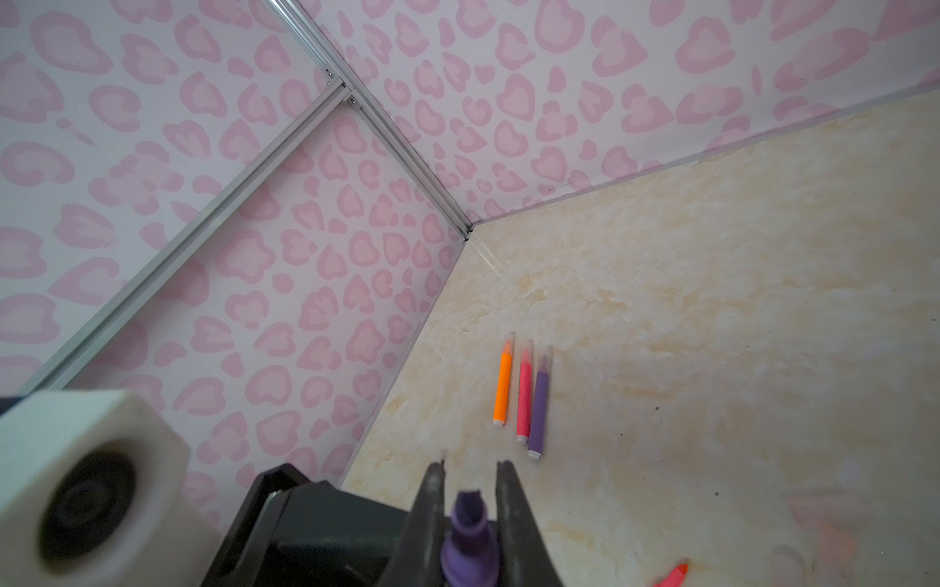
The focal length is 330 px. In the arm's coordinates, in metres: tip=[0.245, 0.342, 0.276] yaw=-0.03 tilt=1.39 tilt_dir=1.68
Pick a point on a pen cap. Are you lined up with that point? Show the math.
Pen cap: pixel (546, 353)
Going straight down, the gripper lands at: (463, 482)
Gap right in the picture ≈ -0.063 m, after correcting for the viewing angle (in raw pixels, the point is right of the landing spot)
Gap up in the picture ≈ 0.255 m
Picture right, in the arm's axes = (cos(yaw), sin(yaw)) = (cos(-0.03), sin(-0.03)) = (1.000, -0.030)
Picture up, in the arm's axes = (-sin(yaw), cos(yaw)) = (0.030, 1.000)
Move = gap right × picture right + gap up × picture up = -0.063 × (1.000, -0.030) + 0.255 × (0.030, 1.000) = (-0.055, 0.257) m
Target = tip + move = (0.245, 0.342) + (-0.055, 0.257) = (0.190, 0.599) m
Length of the move = √((-0.055)² + 0.257²) = 0.263 m
Lined up (within 0.02 m)? 0.263 ≥ 0.02, so no
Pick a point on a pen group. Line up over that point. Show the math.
Pen group: pixel (533, 400)
Going straight down, the gripper lands at: (463, 482)
Gap right in the picture ≈ -0.092 m, after correcting for the viewing angle (in raw pixels, the point is right of the landing spot)
Gap up in the picture ≈ 0.196 m
Picture right, in the arm's axes = (cos(yaw), sin(yaw)) = (cos(-0.03), sin(-0.03)) = (1.000, -0.030)
Picture up, in the arm's axes = (-sin(yaw), cos(yaw)) = (0.030, 1.000)
Move = gap right × picture right + gap up × picture up = -0.092 × (1.000, -0.030) + 0.196 × (0.030, 1.000) = (-0.086, 0.199) m
Target = tip + move = (0.245, 0.342) + (-0.086, 0.199) = (0.159, 0.541) m
Length of the move = √((-0.086)² + 0.199²) = 0.217 m
Lined up before moving (within 0.02 m)? 0.217 ≥ 0.02, so no
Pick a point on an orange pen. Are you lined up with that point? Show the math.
Orange pen: pixel (501, 404)
Going straight down, the gripper lands at: (463, 482)
Gap right in the picture ≈ -0.137 m, after correcting for the viewing angle (in raw pixels, the point is right of the landing spot)
Gap up in the picture ≈ 0.207 m
Picture right, in the arm's axes = (cos(yaw), sin(yaw)) = (cos(-0.03), sin(-0.03)) = (1.000, -0.030)
Picture up, in the arm's axes = (-sin(yaw), cos(yaw)) = (0.030, 1.000)
Move = gap right × picture right + gap up × picture up = -0.137 × (1.000, -0.030) + 0.207 × (0.030, 1.000) = (-0.131, 0.211) m
Target = tip + move = (0.245, 0.342) + (-0.131, 0.211) = (0.114, 0.553) m
Length of the move = √((-0.131)² + 0.211²) = 0.248 m
Lined up (within 0.02 m)? 0.248 ≥ 0.02, so no
